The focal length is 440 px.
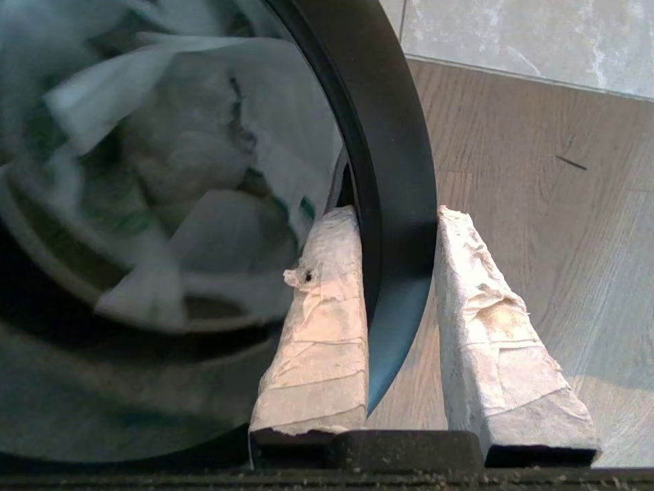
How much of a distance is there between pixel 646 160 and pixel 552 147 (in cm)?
17.8

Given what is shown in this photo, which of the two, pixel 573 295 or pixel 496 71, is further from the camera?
pixel 573 295

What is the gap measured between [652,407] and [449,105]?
75.4 centimetres

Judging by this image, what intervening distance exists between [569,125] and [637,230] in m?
0.235

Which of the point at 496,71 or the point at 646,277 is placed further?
the point at 646,277

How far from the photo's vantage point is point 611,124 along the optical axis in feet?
2.050

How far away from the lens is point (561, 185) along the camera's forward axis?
64.2 centimetres

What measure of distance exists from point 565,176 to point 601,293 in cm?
23.0

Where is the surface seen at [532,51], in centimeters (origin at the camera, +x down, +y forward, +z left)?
(-26.3, 57.3, -27.8)

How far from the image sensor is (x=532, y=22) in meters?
0.564

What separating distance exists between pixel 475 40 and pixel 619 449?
851 mm

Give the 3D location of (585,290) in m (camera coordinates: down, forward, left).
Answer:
(0.077, 0.708, -0.436)

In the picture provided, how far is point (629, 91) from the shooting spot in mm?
612

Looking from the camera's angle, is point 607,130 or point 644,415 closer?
point 607,130

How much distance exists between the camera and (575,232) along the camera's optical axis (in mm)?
671

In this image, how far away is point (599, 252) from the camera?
69.1cm

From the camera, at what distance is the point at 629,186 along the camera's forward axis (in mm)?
664

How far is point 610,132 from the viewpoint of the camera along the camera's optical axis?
2.063ft

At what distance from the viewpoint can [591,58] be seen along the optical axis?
0.590 metres

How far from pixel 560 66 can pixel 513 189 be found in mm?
179

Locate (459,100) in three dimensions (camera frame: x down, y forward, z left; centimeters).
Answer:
(-19.5, 57.8, -17.8)
